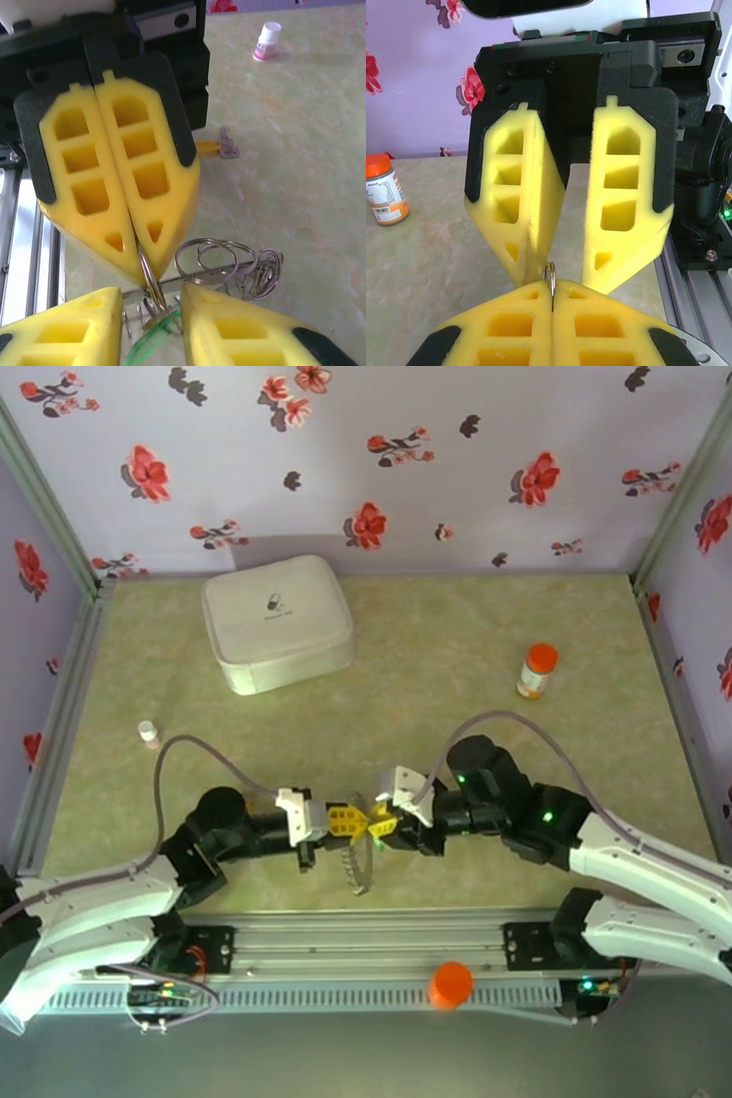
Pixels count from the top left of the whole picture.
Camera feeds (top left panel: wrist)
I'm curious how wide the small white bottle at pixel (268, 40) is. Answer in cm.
2.8
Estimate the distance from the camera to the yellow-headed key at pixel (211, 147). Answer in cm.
36.2
